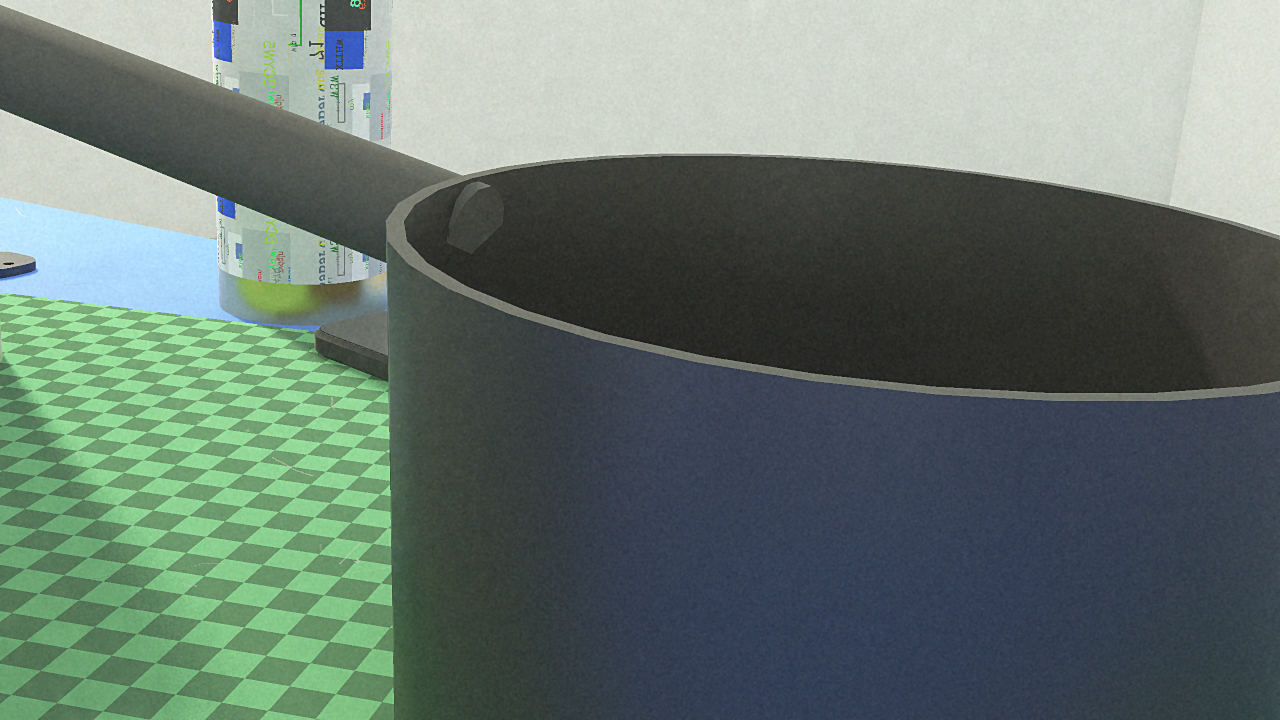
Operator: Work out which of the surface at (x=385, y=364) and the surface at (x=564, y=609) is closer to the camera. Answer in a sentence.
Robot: From the camera's viewpoint, the closer of the surface at (x=385, y=364) and the surface at (x=564, y=609) is the surface at (x=564, y=609).
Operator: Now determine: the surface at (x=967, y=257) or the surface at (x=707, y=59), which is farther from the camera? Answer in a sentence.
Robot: Comparing the surface at (x=707, y=59) and the surface at (x=967, y=257), the more distant object is the surface at (x=707, y=59).
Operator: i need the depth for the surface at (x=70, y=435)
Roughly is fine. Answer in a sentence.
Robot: Along the camera's viewing axis, the surface at (x=70, y=435) is 404 mm out.
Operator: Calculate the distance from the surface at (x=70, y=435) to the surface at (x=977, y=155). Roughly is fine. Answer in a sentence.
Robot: The distance of the surface at (x=70, y=435) from the surface at (x=977, y=155) is about 4122 mm.
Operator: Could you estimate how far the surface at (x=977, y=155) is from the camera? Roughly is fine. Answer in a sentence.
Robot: The camera sees the surface at (x=977, y=155) at a depth of 4319 mm.
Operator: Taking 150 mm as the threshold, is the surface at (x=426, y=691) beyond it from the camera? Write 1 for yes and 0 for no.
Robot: 1
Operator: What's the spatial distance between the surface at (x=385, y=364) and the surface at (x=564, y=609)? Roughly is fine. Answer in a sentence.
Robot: distance from the surface at (x=385, y=364) to the surface at (x=564, y=609) is roughly 266 mm
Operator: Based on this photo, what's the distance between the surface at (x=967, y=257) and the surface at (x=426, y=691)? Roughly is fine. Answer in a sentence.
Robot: The surface at (x=426, y=691) lies at a distance from the surface at (x=967, y=257) of about 164 mm.
